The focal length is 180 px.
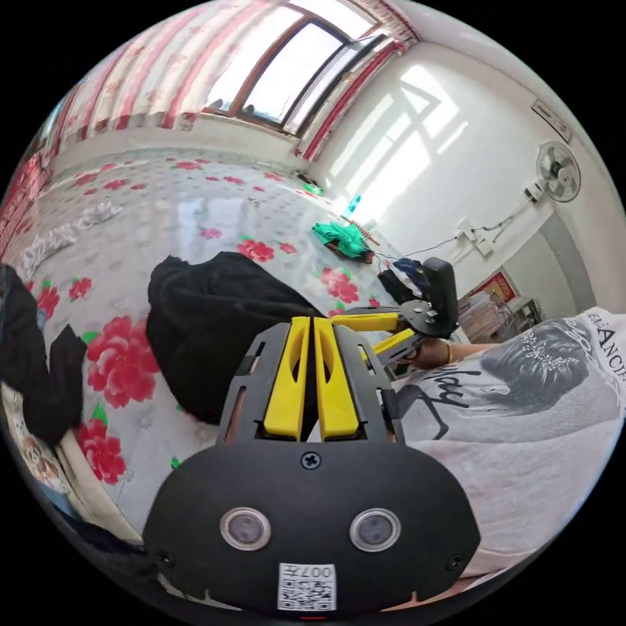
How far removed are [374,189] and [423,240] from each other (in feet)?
2.247

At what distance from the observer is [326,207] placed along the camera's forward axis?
149.3 centimetres

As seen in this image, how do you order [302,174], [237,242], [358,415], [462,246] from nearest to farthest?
[358,415]
[237,242]
[462,246]
[302,174]

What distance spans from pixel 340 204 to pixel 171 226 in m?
1.700

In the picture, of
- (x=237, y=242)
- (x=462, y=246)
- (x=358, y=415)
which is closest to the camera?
(x=358, y=415)

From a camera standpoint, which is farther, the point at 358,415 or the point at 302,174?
the point at 302,174

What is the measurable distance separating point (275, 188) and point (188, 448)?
159.5 centimetres

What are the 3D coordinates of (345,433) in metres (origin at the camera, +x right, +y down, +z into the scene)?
(0.011, 0.044, 0.060)

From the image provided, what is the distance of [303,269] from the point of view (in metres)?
0.738

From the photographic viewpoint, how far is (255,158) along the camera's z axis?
4.641ft

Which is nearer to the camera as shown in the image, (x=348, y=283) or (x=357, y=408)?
(x=357, y=408)

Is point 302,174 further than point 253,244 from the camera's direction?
Yes

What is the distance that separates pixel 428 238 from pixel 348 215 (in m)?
0.739

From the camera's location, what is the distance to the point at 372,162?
1.353 m

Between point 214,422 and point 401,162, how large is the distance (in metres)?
2.088

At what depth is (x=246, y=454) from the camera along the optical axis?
0.149 feet

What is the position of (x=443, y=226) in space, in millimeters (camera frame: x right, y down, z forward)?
(1070, -759, 1189)

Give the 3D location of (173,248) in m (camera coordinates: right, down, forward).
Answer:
(-0.464, -0.228, 0.465)

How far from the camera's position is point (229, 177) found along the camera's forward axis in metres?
0.974

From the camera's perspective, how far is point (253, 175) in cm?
119.5

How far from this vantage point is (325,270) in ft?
2.690

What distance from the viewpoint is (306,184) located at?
165.5cm

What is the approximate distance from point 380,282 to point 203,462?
1.132 meters
